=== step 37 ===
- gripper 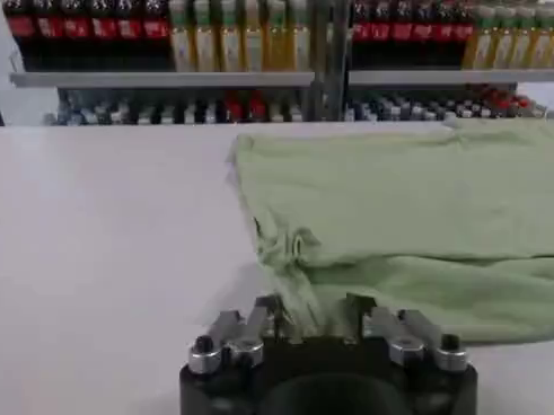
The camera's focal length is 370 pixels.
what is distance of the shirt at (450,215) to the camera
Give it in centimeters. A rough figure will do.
33 centimeters
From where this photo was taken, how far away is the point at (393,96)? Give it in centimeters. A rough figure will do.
144 centimeters
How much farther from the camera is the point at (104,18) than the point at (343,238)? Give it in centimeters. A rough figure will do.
77 centimeters
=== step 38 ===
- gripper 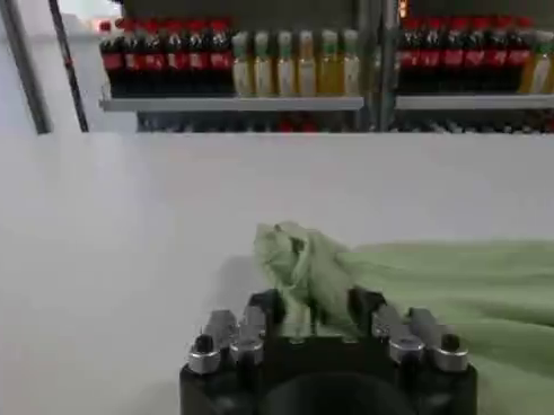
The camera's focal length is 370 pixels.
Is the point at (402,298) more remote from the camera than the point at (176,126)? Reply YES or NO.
NO
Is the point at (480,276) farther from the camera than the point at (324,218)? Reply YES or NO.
NO
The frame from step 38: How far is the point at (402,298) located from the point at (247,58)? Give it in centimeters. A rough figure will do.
115 centimeters
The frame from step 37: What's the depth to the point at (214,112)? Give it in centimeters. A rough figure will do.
128 centimeters
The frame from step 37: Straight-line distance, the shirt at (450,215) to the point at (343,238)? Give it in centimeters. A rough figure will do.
11 centimeters
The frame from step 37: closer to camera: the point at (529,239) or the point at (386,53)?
The point at (529,239)
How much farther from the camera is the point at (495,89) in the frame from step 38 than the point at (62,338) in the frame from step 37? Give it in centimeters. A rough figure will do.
103 centimeters
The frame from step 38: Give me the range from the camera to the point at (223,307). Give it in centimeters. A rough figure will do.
24 centimeters
